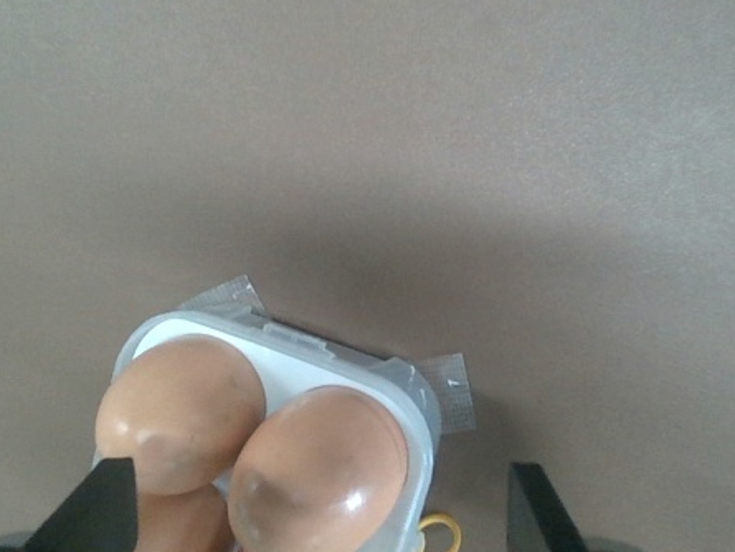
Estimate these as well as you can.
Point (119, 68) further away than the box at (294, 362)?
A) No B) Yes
B) Yes
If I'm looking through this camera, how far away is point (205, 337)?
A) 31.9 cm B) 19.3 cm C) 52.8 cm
B) 19.3 cm
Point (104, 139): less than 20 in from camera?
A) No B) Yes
B) Yes
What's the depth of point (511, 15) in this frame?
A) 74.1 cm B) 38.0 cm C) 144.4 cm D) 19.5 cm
D) 19.5 cm
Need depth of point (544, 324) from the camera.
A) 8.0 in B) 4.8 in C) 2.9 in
A) 8.0 in
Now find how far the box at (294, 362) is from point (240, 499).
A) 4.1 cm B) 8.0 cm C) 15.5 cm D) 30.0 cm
A) 4.1 cm
